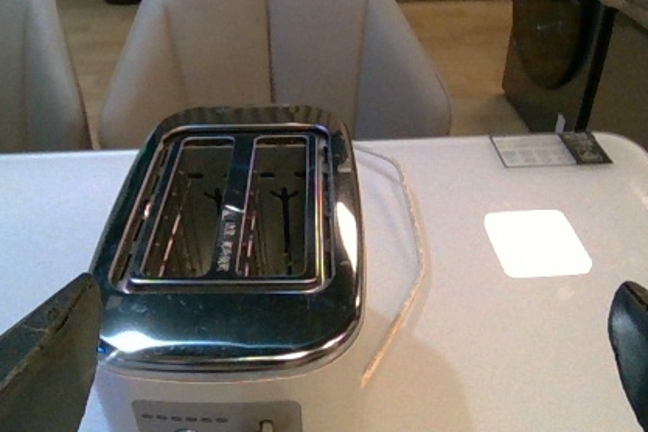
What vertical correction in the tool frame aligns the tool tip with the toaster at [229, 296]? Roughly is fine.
Move the gripper 14 centimeters down.

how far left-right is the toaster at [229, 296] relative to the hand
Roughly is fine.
Looks like 5 centimeters left.

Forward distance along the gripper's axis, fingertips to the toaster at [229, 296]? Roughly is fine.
Approximately 16 centimeters.

